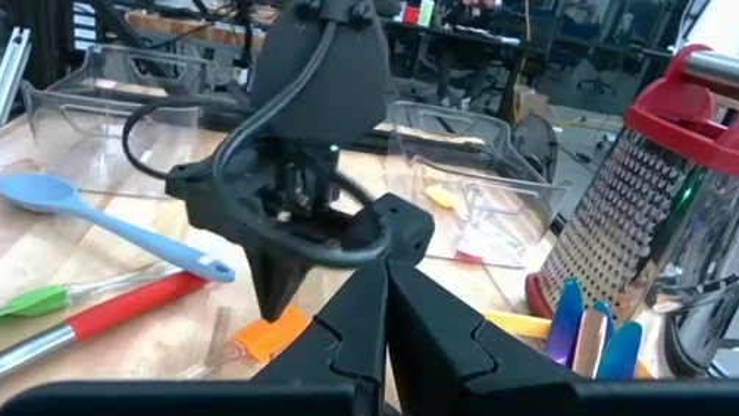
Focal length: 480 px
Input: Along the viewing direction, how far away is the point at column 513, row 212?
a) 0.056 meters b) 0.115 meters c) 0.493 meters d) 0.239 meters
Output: c
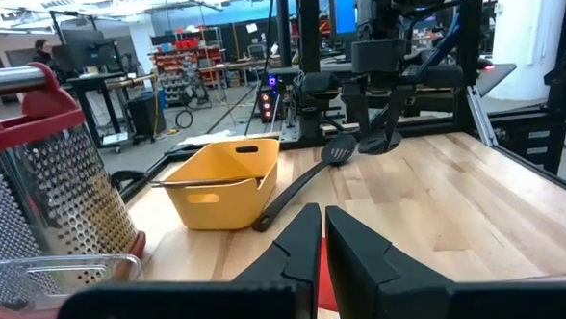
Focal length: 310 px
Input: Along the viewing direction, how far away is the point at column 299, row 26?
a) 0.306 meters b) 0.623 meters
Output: b
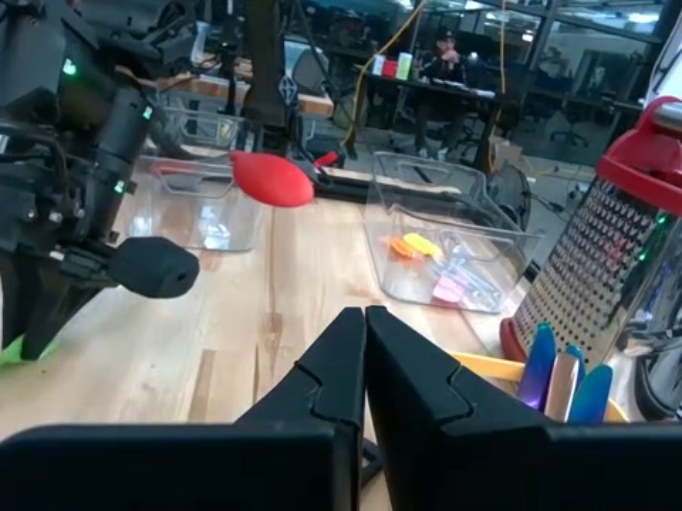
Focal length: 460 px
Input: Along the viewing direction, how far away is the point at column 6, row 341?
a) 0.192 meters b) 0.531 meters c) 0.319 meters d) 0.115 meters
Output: c
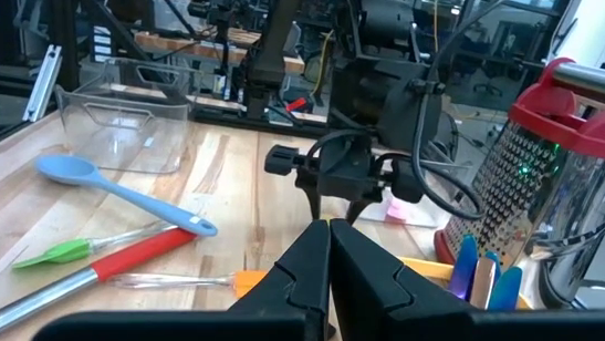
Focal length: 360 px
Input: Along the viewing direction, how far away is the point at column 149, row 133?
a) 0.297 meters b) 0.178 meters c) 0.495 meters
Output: c
